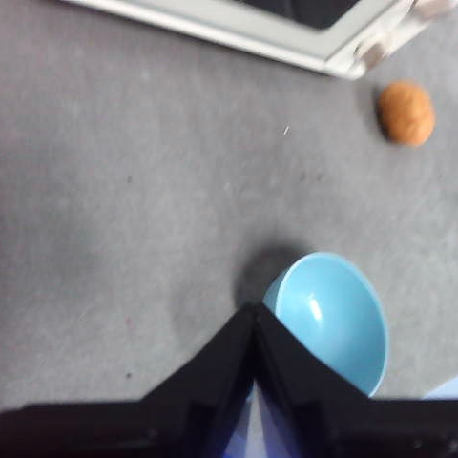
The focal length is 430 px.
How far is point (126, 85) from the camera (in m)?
0.365
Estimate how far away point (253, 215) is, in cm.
39.9
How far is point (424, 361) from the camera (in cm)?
47.2
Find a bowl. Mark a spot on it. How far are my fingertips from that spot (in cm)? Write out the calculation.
Where the fingertips would meet: pixel (256, 333), depth ≈ 12.3 cm
Bowl: pixel (321, 298), depth ≈ 39.2 cm
Ahead = object depth - fingertip depth = 39.2 - 12.3 = 26.9 cm
Right of the fingertips ≈ 6.0 cm
Down from the fingertips ≈ 3.3 cm
Straight-line distance = sqrt(ahead^2 + right^2 + down^2) = sqrt(26.9^2 + 6.0^2 + 3.3^2) = 27.8 cm
